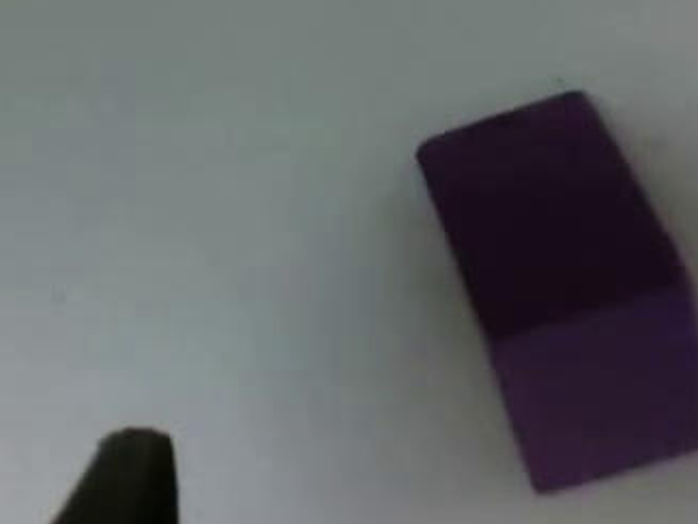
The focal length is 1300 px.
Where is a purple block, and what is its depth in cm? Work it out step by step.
Pixel: (570, 267)
Edges: (515, 111), (640, 465)
Size in pixels = √((640 − 515)² + (465 − 111)²) = 375 px
Actual size ≈ 5.8 cm
Depth = focal length × actual size ÷ size in pixels = 1300 × 5.8 ÷ 375 = 20.1 cm
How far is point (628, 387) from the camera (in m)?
0.188
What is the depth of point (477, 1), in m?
0.216
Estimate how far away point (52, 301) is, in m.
0.218
